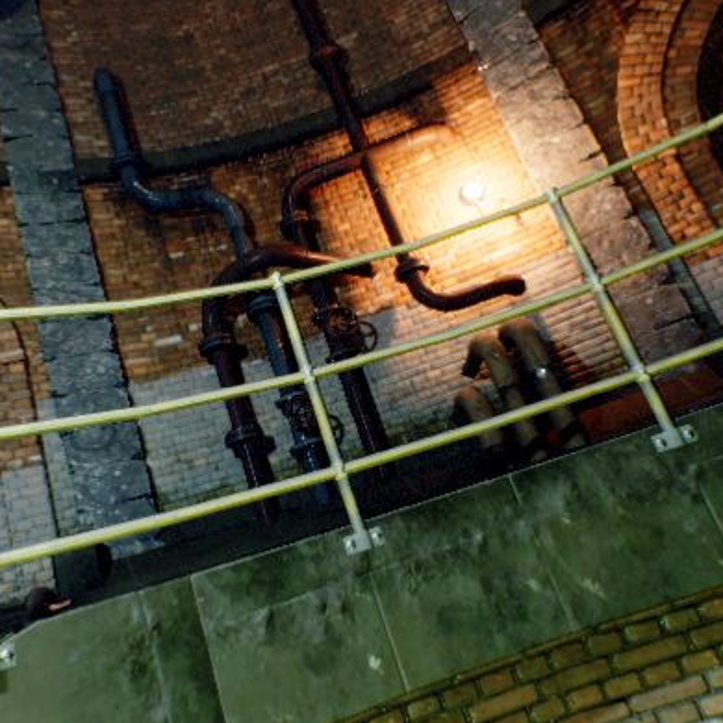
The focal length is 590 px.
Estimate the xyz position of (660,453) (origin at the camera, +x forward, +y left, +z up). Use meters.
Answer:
(2.70, -1.29, -0.41)

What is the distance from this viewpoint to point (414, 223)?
22.8 ft

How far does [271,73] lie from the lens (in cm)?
768

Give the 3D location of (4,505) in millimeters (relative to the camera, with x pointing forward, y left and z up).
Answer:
(5010, 3210, -1289)

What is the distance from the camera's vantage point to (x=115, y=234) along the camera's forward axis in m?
6.53

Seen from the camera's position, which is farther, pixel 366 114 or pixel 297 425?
pixel 366 114

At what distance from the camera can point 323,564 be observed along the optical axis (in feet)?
8.01

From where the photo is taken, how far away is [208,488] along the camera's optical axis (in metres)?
5.76

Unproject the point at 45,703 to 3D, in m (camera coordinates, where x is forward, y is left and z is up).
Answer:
(1.86, 1.06, -1.15)

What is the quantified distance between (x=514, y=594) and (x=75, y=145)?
6836mm

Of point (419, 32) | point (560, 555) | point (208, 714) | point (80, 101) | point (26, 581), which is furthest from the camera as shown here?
point (419, 32)

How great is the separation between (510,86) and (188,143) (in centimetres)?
380

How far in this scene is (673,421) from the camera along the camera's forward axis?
2.73m

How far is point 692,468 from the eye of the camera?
2.67 meters

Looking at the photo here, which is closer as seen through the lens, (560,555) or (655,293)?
(560,555)

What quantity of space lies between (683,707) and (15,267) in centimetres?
647

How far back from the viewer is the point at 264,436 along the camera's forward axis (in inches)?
240

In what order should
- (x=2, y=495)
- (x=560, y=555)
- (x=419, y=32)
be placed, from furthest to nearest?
(x=419, y=32) → (x=2, y=495) → (x=560, y=555)

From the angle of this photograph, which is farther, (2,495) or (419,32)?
(419,32)

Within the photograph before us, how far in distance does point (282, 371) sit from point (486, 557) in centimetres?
378

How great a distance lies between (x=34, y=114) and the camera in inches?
258

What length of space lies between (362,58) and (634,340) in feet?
15.6

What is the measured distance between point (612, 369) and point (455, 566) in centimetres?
423
